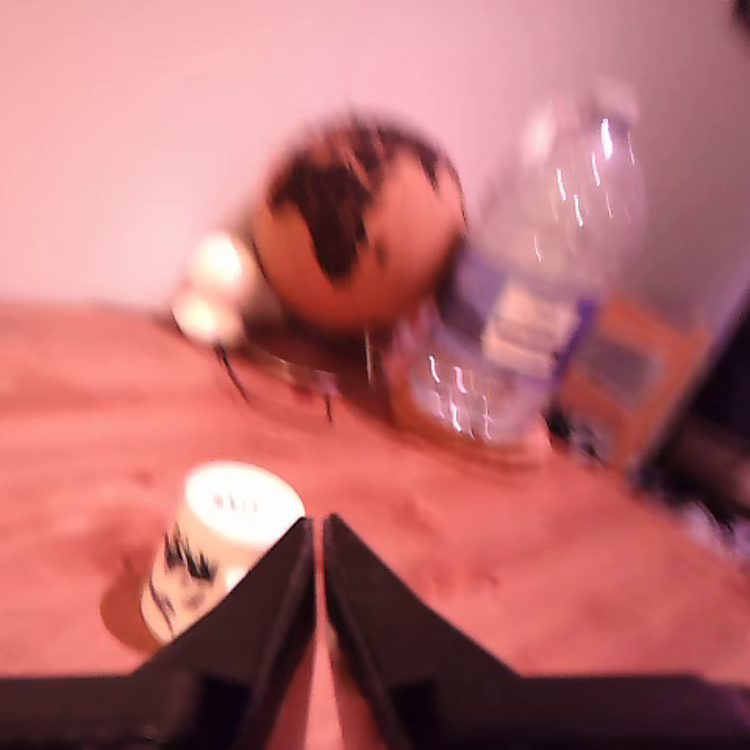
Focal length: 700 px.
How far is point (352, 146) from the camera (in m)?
0.758
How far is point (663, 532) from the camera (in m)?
0.769
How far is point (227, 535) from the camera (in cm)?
37.3
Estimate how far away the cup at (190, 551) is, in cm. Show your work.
Actual size ≈ 10.8 cm
Edges: (139, 605), (267, 472)
Size in pixels = √((267 − 139)² + (605 − 472)²) = 185 px
Depth = focal length × actual size / size in pixels = 700 × 10.8 / 185 = 40.9 cm
